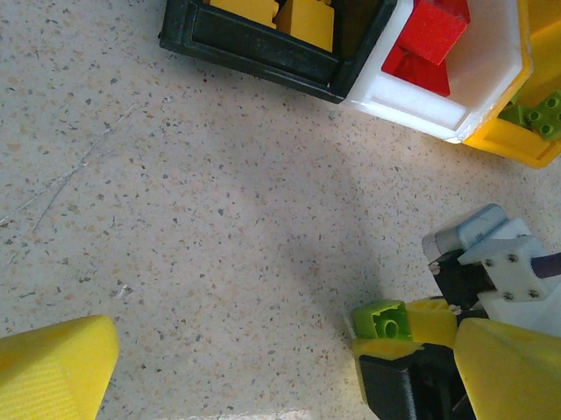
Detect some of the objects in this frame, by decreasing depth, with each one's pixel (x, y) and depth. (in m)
yellow block: [540, 20]; 0.344 m
white plastic bin: [485, 60]; 0.262 m
red block: [414, 69]; 0.261 m
red block: [396, 54]; 0.253 m
red block: [433, 27]; 0.242 m
yellow block: [310, 21]; 0.221 m
black plastic bin: [195, 28]; 0.180 m

